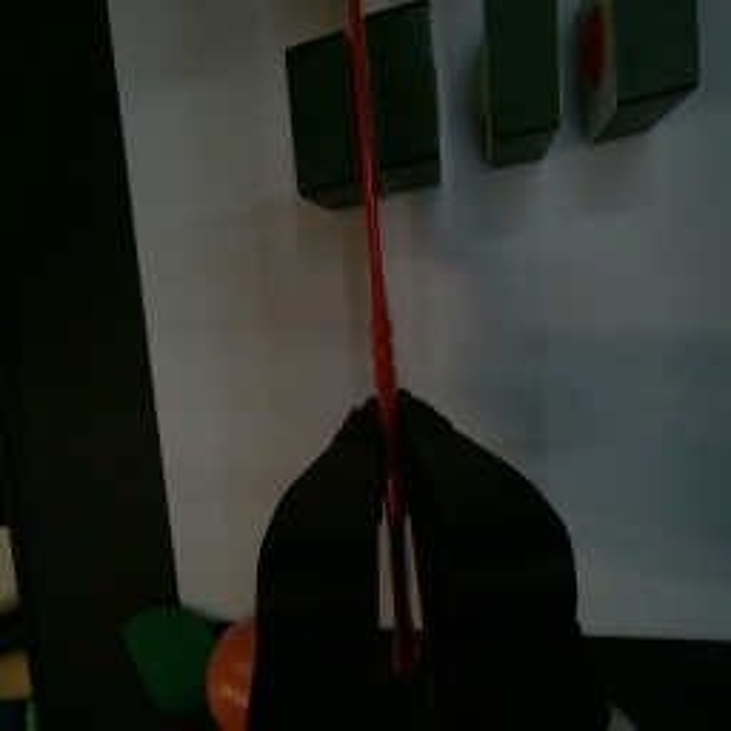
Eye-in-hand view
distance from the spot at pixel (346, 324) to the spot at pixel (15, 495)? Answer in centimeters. ~21 cm
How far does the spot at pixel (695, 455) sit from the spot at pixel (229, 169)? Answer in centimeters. ~20 cm
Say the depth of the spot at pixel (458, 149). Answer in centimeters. ~17 cm
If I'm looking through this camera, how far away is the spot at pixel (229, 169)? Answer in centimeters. ~20 cm
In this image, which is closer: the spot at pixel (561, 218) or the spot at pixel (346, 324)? the spot at pixel (561, 218)
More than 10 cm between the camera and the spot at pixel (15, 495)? yep
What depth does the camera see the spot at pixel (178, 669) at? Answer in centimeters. ~22 cm
